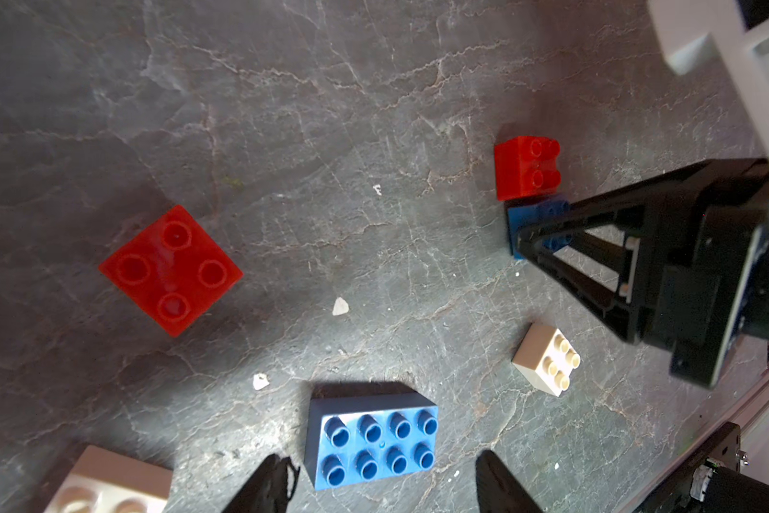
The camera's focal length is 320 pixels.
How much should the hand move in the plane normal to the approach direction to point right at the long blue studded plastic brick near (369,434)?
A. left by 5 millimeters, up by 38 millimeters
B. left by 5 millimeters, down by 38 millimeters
B
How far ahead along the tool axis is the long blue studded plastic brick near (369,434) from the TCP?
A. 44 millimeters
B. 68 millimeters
A
